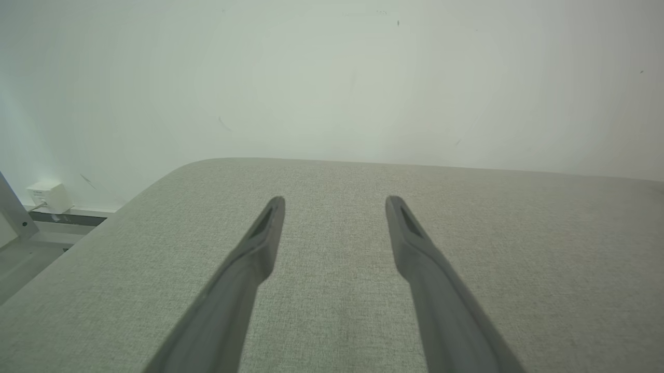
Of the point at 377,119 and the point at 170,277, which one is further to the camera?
the point at 377,119

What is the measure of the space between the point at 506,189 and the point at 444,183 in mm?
92

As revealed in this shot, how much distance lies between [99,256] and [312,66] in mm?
494

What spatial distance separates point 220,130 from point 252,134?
0.08 metres

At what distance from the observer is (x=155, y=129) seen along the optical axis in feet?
2.12

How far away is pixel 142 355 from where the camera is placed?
17.9 centimetres

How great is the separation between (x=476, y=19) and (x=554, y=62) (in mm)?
203

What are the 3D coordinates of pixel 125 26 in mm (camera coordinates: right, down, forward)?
(-458, -344, 539)

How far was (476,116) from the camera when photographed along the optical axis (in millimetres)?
587

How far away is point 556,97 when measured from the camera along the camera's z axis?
0.56m

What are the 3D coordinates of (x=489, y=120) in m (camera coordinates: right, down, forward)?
(0.374, -0.139, 0.590)

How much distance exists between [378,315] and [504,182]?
0.33 meters

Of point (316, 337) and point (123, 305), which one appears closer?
point (316, 337)

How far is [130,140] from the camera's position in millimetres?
663

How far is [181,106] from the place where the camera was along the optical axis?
24.21 inches

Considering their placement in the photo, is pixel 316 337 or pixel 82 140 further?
pixel 82 140

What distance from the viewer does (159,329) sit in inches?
7.68

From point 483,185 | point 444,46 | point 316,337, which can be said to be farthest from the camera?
point 444,46

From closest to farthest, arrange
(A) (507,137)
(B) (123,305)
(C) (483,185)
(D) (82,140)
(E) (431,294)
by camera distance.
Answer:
(E) (431,294), (B) (123,305), (C) (483,185), (A) (507,137), (D) (82,140)

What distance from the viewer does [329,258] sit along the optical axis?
252mm

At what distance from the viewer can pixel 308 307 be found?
0.691 feet

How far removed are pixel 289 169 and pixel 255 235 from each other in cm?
35.4

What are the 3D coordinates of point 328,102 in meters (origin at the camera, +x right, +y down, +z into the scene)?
(-0.006, -0.181, 0.593)
